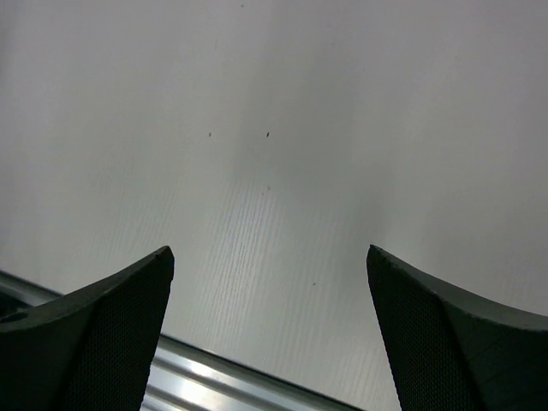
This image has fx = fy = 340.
Would the point at 397,43 be farther from the viewpoint than the point at 45,377?
=> Yep
Would the point at 72,194 be farther from the viewpoint than the point at 417,80?
=> Yep
Would the point at 365,305 be farther from the viewpoint than the point at 473,360?
=> Yep
What depth does the camera see the point at 417,342 at? Answer in cm. Digits only.
=> 9.7
How far is it from the point at 417,342 over to the point at 72,194? Answer in cm. Digits only.
=> 38.6
How far is the point at 417,80 located from the point at 45,377? Answer in cm. Digits only.
=> 32.1
What's the 3D distance the point at 473,360 to the point at 365,305? Answer in cm. Digits only.
=> 23.1
